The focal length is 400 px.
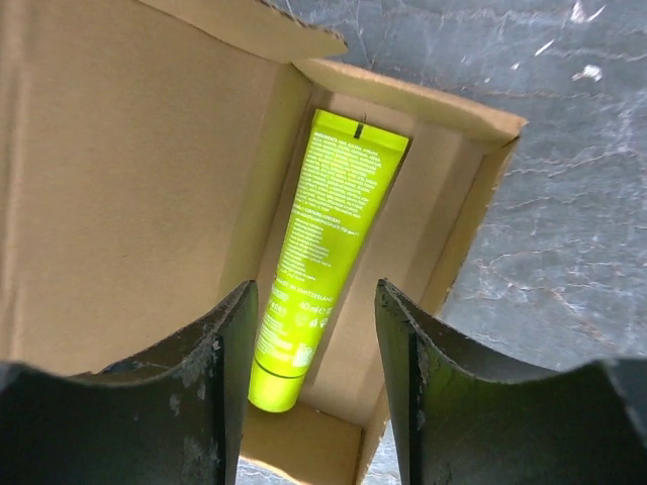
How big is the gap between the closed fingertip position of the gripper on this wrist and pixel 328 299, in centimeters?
4.4

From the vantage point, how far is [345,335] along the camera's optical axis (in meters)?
0.221

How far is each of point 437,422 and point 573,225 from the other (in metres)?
0.154

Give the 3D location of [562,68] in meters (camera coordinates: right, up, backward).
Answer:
(0.106, 0.077, -0.172)

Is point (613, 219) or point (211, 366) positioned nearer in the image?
point (211, 366)

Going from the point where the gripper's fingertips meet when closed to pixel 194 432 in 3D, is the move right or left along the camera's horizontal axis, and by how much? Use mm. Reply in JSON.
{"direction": "left", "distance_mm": 22}

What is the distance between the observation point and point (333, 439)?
214mm

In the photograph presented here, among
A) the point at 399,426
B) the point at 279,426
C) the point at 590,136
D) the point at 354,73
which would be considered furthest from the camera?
the point at 279,426

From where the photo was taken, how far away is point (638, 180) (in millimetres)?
177

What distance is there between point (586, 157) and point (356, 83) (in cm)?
11.2

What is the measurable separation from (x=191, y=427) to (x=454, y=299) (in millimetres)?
162

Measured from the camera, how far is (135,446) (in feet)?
0.182

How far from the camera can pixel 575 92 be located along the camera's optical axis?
6.82 inches

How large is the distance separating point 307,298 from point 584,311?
13.8cm

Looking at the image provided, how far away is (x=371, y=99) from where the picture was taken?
181 millimetres

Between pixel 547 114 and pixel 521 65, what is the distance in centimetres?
2.5

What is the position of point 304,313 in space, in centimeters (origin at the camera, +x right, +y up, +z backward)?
(-0.8, -3.4, -19.0)

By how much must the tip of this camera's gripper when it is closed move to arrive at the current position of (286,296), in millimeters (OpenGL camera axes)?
(-15, -8, -42)

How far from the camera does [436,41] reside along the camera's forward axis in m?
0.179

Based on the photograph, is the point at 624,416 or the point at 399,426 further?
the point at 399,426

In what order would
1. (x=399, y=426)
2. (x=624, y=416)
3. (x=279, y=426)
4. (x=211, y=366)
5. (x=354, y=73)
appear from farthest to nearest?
(x=279, y=426) > (x=354, y=73) > (x=399, y=426) > (x=211, y=366) > (x=624, y=416)

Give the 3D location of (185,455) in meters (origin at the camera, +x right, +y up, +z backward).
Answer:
(-0.024, -0.038, -0.070)

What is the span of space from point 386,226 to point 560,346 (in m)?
0.108

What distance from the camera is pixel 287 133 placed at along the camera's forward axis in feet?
0.611

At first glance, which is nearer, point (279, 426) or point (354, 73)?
point (354, 73)

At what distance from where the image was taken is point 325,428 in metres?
0.219

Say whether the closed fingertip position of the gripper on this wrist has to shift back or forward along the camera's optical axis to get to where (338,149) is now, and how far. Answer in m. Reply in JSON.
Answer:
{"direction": "forward", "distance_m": 0.030}
